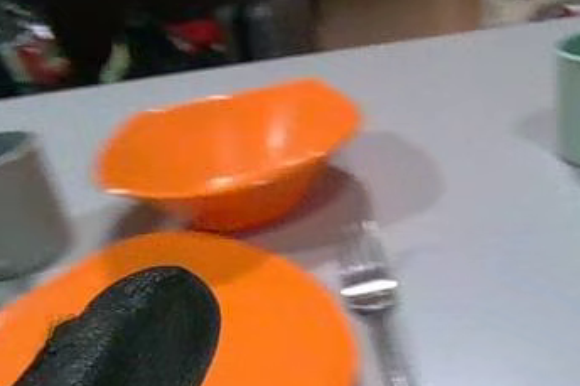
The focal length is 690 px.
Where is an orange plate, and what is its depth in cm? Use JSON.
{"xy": [297, 385], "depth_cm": 31.1}
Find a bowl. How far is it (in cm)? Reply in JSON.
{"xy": [226, 162], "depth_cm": 53.3}
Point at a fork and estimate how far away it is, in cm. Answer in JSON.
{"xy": [370, 284], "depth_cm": 39.0}
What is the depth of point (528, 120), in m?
0.567
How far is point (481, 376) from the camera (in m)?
0.320
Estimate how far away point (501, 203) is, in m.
0.457
